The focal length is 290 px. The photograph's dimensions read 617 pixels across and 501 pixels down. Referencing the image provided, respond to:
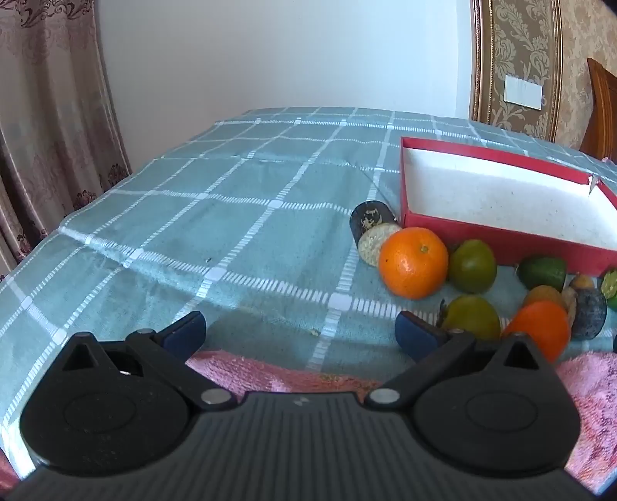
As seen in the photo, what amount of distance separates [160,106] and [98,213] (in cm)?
68.0

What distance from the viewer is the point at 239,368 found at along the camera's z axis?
120 millimetres

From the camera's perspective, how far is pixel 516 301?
0.480 feet

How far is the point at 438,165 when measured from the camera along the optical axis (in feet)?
1.00

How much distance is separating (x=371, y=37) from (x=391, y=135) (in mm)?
478

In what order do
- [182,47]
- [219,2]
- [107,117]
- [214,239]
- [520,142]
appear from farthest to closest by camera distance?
1. [107,117]
2. [182,47]
3. [219,2]
4. [520,142]
5. [214,239]

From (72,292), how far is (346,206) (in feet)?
0.82

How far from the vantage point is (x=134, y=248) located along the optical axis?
221 millimetres

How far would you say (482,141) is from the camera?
40.9 cm

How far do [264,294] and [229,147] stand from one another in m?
0.31

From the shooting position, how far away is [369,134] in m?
0.43

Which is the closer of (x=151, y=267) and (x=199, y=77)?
(x=151, y=267)

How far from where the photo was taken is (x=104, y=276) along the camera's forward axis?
193mm

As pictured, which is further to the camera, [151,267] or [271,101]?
[271,101]

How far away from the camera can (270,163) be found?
1.132 ft

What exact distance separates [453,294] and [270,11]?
2.801 ft

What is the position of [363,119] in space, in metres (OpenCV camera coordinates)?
(0.122, -0.243, 0.514)

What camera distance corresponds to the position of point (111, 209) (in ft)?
0.97

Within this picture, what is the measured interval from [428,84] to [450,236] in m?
0.78

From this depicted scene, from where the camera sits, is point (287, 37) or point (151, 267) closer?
point (151, 267)

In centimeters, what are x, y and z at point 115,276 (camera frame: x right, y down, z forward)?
(-14.6, 2.6, 19.3)

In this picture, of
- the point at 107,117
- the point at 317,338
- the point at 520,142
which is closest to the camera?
the point at 317,338

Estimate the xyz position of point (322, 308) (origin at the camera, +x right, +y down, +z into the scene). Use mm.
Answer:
(13, 37, 162)
